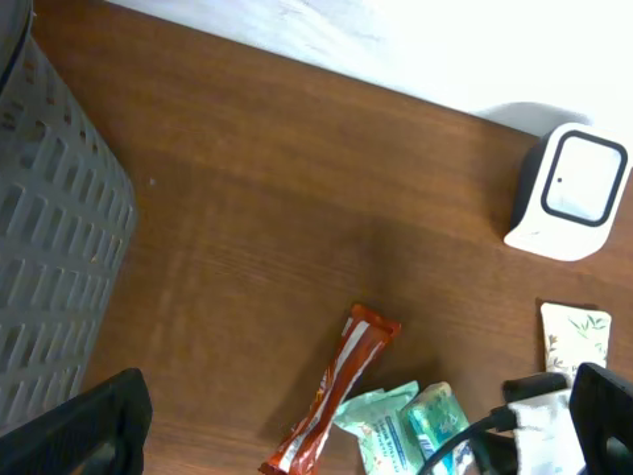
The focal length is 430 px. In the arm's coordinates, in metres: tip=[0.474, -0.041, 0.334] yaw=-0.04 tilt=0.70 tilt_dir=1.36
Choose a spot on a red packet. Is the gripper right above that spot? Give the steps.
Red packet: pixel (369, 331)
Going straight down, the gripper lands at: (312, 350)
Gap right in the picture ≈ 0.057 m
Gap up in the picture ≈ 0.019 m
Picture right, in the arm's axes = (cos(yaw), sin(yaw)) = (cos(-0.04), sin(-0.04)) = (0.999, -0.040)
Picture up, in the arm's axes = (-sin(yaw), cos(yaw)) = (0.040, 0.999)
Move = gap right × picture right + gap up × picture up = 0.057 × (0.999, -0.040) + 0.019 × (0.040, 0.999) = (0.058, 0.017) m
New position = tip + move = (0.474, -0.041) + (0.058, 0.017) = (0.532, -0.024) m
Length of the move = √(0.058² + 0.017²) = 0.060 m
Lined up (within 0.02 m)? 0.060 ≥ 0.02, so no
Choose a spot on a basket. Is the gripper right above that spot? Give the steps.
Basket: pixel (38, 209)
Going straight down, the gripper lands at: (312, 350)
Gap right in the picture ≈ -0.170 m
Gap up in the picture ≈ 0.083 m
Picture right, in the arm's axes = (cos(yaw), sin(yaw)) = (cos(-0.04), sin(-0.04)) = (0.999, -0.040)
Picture up, in the arm's axes = (-sin(yaw), cos(yaw)) = (0.040, 0.999)
Move = gap right × picture right + gap up × picture up = -0.170 × (0.999, -0.040) + 0.083 × (0.040, 0.999) = (-0.167, 0.090) m
New position = tip + move = (0.474, -0.041) + (-0.167, 0.090) = (0.307, 0.049) m
Length of the move = √((-0.167)² + 0.090²) = 0.190 m
Lined up (within 0.02 m)? 0.190 ≥ 0.02, so no
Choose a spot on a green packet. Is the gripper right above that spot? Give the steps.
Green packet: pixel (367, 417)
Going straight down, the gripper lands at: (312, 350)
Gap right in the picture ≈ 0.052 m
Gap up in the picture ≈ -0.060 m
Picture right, in the arm's axes = (cos(yaw), sin(yaw)) = (cos(-0.04), sin(-0.04)) = (0.999, -0.040)
Picture up, in the arm's axes = (-sin(yaw), cos(yaw)) = (0.040, 0.999)
Move = gap right × picture right + gap up × picture up = 0.052 × (0.999, -0.040) + (-0.060) × (0.040, 0.999) = (0.050, -0.062) m
New position = tip + move = (0.474, -0.041) + (0.050, -0.062) = (0.524, -0.103) m
Length of the move = √(0.050² + (-0.062)²) = 0.080 m
Lined up (within 0.02 m)? 0.080 ≥ 0.02, so no
